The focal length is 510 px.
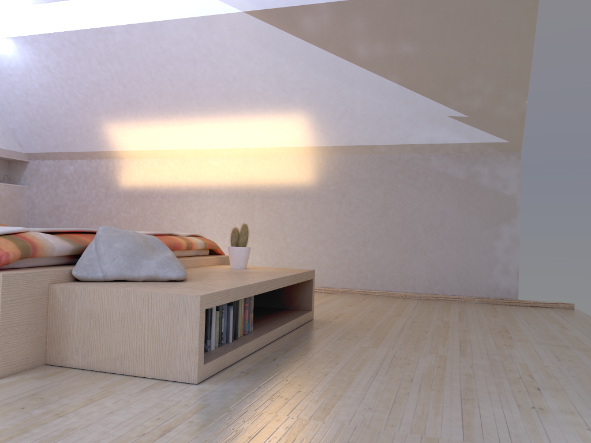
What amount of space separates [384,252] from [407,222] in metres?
0.33

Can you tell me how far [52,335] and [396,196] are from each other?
10.3 feet

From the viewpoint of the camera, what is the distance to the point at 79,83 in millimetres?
4752

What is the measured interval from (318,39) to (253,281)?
235 cm

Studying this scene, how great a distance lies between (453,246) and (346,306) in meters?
1.14

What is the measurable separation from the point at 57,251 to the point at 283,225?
2.77m

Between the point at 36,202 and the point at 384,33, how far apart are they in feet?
13.5

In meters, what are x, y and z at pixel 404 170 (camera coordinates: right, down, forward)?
(0.94, -0.44, 4.41)

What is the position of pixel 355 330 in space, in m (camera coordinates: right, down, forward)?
(0.33, 0.60, 2.84)

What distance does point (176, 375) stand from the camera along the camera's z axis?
1.77 m

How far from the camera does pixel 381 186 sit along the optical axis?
14.7ft

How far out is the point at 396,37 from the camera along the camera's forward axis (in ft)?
12.3

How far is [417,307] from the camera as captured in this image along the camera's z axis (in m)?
3.85

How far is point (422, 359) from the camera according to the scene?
87.0 inches

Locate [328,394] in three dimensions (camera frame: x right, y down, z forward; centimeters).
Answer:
(11, 57, 168)

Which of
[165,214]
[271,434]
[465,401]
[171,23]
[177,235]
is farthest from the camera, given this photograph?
[165,214]

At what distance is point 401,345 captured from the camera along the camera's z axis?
2.48 meters

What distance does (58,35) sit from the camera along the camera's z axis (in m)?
4.45

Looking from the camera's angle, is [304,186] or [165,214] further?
[165,214]

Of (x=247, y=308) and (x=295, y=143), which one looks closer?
(x=247, y=308)

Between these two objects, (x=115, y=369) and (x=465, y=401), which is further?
(x=115, y=369)

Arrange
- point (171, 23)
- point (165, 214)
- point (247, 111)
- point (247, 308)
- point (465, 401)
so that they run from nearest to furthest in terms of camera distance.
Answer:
point (465, 401) < point (247, 308) < point (171, 23) < point (247, 111) < point (165, 214)

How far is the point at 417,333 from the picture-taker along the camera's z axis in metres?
2.80
